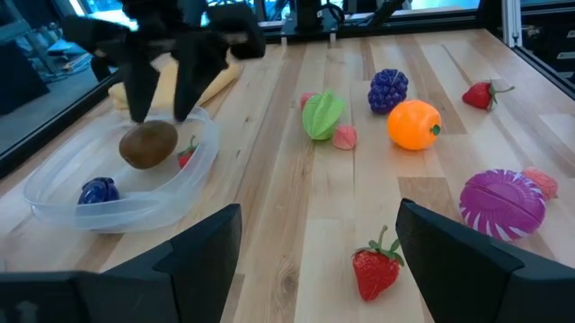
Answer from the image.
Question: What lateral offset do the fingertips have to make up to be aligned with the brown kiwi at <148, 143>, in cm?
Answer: 16.6 centimetres left

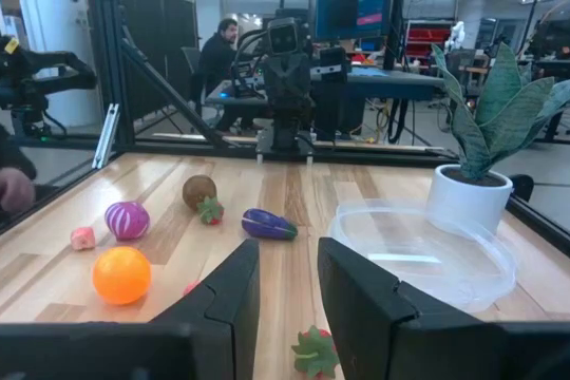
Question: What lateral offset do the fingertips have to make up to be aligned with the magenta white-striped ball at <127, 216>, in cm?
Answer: 16.8 centimetres left

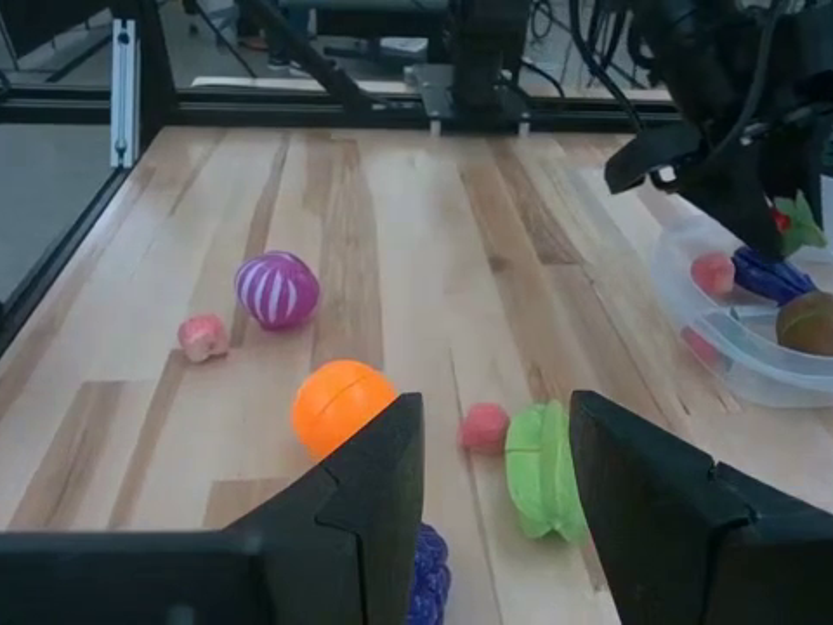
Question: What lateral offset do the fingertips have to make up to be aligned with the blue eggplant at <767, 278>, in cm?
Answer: 22.8 centimetres right

